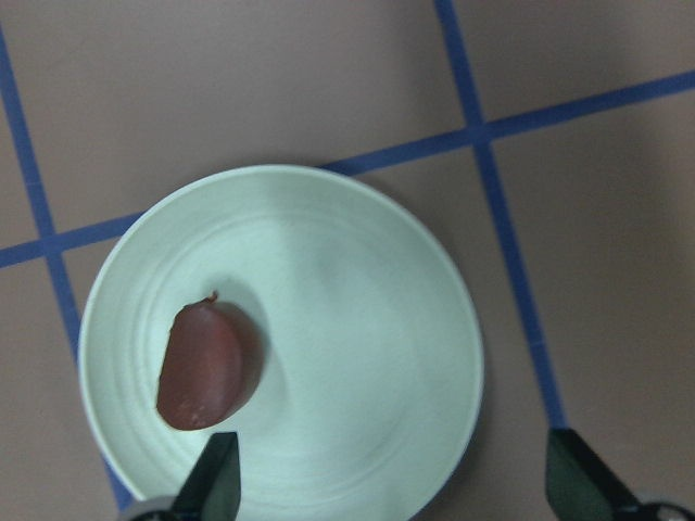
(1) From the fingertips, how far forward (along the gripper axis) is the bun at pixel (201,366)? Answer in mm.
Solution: roughly 73 millimetres
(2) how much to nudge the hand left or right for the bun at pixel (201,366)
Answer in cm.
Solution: left: 8.1 centimetres
